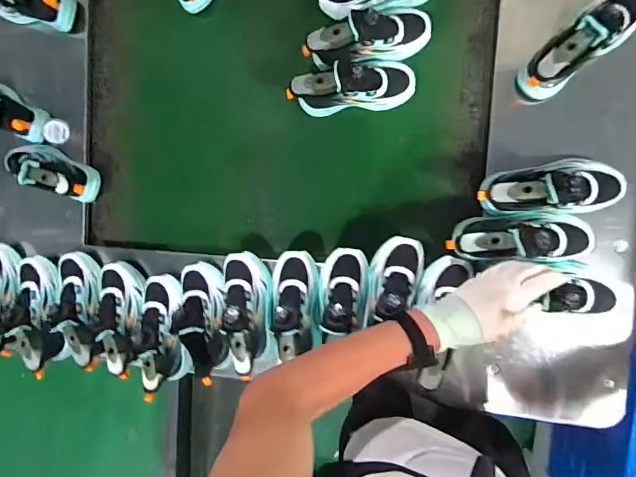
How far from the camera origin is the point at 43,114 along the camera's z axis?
2.682 feet

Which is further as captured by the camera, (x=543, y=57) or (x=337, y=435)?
(x=337, y=435)

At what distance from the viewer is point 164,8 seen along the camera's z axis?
2.785 feet

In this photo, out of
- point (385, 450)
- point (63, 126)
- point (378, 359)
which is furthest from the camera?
point (63, 126)

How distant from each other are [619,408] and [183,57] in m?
1.081

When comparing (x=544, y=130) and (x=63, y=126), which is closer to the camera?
(x=544, y=130)

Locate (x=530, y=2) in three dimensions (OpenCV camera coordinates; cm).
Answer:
(34.8, -38.7, 67.0)

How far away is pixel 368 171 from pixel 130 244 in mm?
544

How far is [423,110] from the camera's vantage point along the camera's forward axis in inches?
29.40

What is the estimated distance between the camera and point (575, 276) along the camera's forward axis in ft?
2.037

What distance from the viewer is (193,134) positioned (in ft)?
3.199

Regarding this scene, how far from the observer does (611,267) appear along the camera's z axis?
0.659m

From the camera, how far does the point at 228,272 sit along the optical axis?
73.7cm

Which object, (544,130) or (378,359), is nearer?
(378,359)

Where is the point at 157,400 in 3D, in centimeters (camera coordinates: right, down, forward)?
(-74.5, 75.3, 189.8)

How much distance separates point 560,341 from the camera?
66.4cm

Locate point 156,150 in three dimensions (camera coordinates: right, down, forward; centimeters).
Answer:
(-36.5, -19.9, 92.3)

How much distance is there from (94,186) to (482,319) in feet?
2.451

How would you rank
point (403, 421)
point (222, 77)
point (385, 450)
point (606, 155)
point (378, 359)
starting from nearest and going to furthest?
1. point (378, 359)
2. point (385, 450)
3. point (403, 421)
4. point (606, 155)
5. point (222, 77)

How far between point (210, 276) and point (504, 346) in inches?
20.72

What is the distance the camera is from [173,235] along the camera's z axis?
3.124 feet

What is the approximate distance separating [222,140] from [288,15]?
352 mm

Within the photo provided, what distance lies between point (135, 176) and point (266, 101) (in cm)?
38.1
